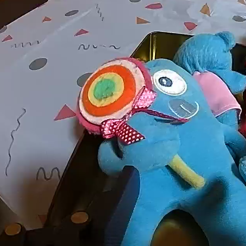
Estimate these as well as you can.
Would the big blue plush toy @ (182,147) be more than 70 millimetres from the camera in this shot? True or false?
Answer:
true
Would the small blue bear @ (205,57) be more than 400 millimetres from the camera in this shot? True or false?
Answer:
false
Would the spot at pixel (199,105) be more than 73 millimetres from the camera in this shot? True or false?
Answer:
true
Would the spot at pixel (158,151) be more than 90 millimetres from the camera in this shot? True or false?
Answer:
true
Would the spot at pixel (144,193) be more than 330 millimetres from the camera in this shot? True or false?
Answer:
false
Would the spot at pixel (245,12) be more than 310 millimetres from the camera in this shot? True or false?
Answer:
true
